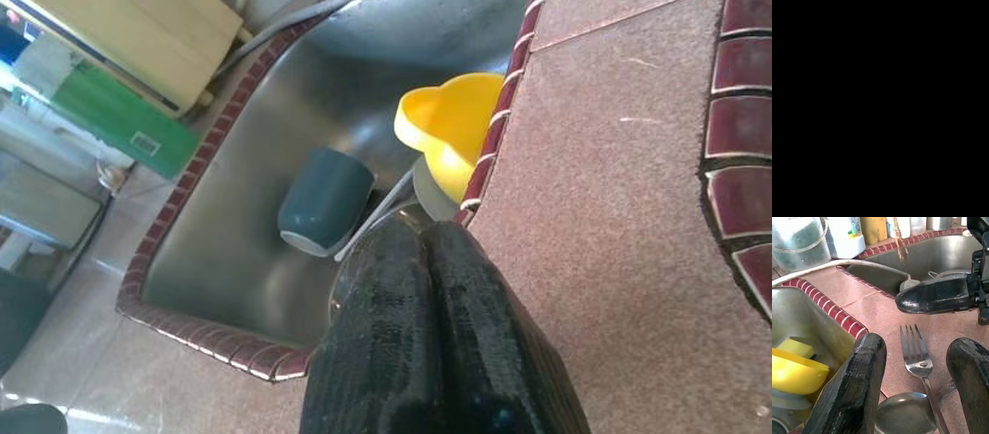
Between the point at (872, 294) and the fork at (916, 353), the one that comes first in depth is the fork at (916, 353).
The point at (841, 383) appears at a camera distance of 6.5 cm.
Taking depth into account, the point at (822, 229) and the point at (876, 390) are 40.5 cm apart.
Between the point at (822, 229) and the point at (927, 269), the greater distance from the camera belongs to the point at (927, 269).
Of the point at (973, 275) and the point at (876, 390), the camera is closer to the point at (876, 390).
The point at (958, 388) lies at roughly 9.1 cm from the camera.
